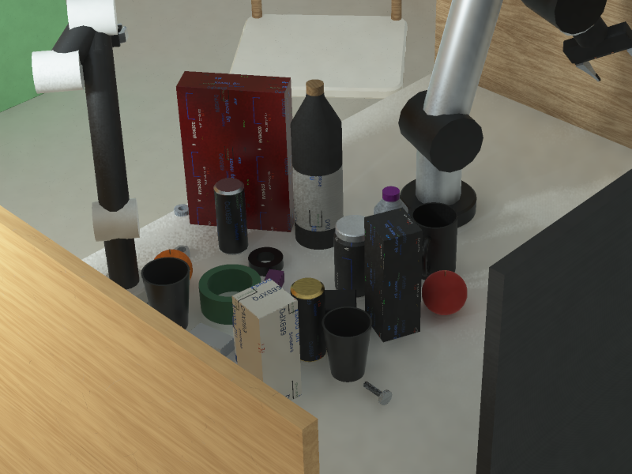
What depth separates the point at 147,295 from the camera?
6.748 feet

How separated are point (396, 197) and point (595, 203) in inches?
31.34

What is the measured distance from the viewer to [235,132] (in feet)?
7.28

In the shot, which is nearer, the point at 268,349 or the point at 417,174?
the point at 268,349

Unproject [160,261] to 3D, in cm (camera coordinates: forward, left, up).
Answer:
(208.2, 25.3, -4.1)

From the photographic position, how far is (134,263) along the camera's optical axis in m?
2.12

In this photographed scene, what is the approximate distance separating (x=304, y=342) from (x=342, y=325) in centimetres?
6.5

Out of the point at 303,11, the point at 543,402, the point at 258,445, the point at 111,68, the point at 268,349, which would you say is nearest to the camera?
the point at 258,445

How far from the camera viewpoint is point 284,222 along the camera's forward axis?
91.03 inches

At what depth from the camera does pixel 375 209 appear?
86.90 inches

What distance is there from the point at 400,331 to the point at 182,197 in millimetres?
1640

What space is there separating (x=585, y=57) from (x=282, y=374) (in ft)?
2.87

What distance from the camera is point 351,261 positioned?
211.0 cm

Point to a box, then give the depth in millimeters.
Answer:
(268, 336), 1856 millimeters

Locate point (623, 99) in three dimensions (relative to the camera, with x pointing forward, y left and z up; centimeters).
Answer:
(249.0, -60.1, 26.8)

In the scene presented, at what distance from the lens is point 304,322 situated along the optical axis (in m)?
1.98

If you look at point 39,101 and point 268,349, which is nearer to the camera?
point 268,349

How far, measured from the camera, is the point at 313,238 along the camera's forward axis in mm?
2264

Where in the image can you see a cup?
(347, 342)
